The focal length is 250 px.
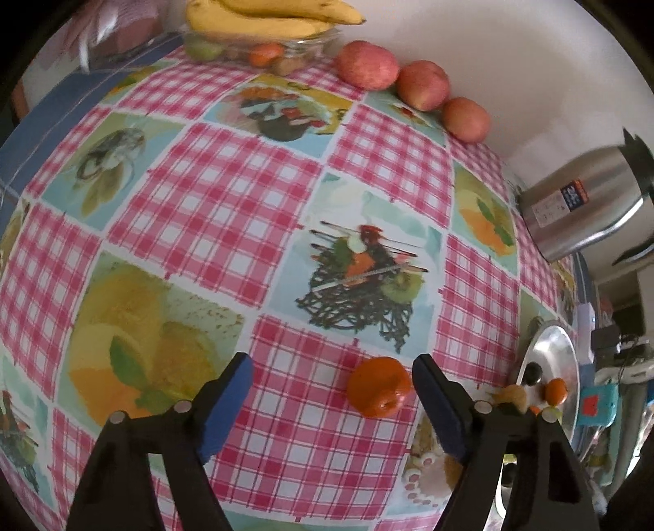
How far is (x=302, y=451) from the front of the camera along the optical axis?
12.6cm

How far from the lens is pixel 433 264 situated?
193mm

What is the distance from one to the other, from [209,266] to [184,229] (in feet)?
0.106

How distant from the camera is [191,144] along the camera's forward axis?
0.152 metres

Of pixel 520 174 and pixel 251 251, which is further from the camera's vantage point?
pixel 520 174

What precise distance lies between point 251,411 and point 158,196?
0.154 meters

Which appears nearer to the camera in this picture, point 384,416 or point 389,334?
point 384,416

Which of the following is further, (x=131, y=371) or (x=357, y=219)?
(x=357, y=219)

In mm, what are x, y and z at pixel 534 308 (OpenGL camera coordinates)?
(251, -25, -236)

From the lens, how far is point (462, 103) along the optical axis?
0.235 m

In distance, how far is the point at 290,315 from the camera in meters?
0.147

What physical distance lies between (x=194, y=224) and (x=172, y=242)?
0.019m

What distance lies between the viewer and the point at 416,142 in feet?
0.764

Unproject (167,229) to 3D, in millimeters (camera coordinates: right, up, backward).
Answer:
(-106, 38, -134)

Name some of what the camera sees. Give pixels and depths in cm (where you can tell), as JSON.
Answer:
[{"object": "glass bowl", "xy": [310, 42]}, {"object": "orange", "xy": [379, 386], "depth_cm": 12.3}]

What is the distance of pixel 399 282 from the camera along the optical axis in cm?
17.7

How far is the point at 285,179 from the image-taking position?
6.70 inches

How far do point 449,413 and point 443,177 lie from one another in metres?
0.237
